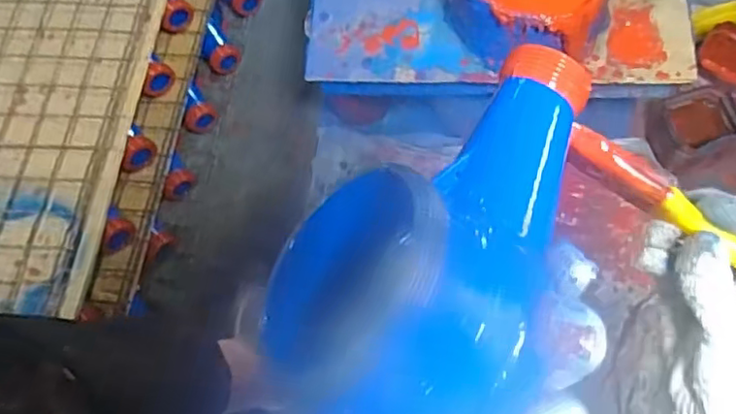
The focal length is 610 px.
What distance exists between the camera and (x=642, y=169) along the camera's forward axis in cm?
29.4

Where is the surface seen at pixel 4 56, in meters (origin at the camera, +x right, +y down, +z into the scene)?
(-0.382, -0.165, 0.725)

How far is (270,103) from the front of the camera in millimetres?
890

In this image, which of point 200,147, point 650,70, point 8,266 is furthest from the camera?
point 200,147

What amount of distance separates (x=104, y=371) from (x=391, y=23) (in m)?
0.385

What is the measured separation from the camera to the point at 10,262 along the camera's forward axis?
653 millimetres

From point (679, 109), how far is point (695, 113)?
0.074 feet

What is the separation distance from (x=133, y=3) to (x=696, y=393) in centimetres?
68.6

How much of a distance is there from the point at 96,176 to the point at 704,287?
1.907 feet

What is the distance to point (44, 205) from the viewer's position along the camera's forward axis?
66.7cm

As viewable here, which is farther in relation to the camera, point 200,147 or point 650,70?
point 200,147

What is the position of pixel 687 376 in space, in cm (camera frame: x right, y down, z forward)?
(17.3, 9.2, 31.5)

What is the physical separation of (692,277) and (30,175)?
0.632 meters

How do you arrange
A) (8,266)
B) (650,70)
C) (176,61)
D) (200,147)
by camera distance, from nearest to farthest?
(650,70), (8,266), (176,61), (200,147)

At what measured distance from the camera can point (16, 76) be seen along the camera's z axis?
0.716 metres

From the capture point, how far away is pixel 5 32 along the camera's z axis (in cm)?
73.3

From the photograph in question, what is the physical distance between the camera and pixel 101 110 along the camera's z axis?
0.690 meters

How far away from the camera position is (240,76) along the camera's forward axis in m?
0.906

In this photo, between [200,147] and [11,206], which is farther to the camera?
[200,147]

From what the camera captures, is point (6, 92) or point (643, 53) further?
point (6, 92)

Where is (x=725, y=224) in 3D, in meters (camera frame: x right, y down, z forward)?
(0.181, 0.010, 0.285)

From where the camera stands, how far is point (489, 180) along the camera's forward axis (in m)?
0.242

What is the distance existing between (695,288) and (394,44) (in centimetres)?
39.7
